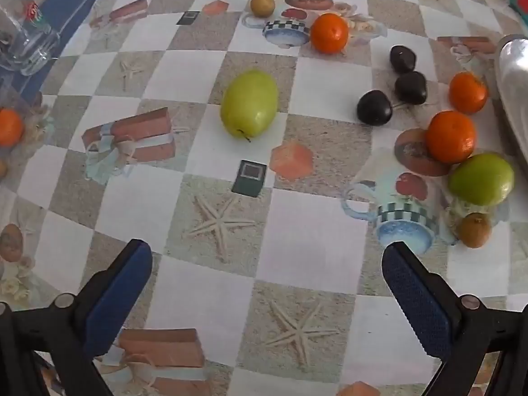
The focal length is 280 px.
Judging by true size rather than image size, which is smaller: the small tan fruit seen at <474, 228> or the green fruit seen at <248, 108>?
The small tan fruit.
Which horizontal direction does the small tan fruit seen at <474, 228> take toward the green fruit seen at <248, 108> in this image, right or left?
Left.
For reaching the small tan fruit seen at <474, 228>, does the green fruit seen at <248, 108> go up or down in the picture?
Down.
